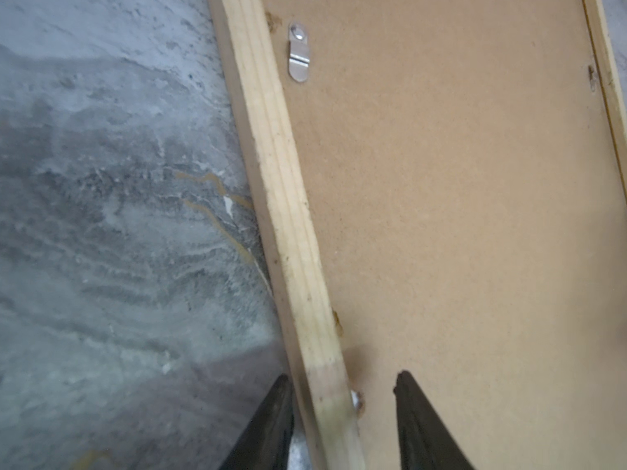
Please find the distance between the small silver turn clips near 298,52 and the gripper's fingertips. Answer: approx 120 millimeters
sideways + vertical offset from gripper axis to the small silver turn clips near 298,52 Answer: left: 17 millimeters and up: 97 millimeters
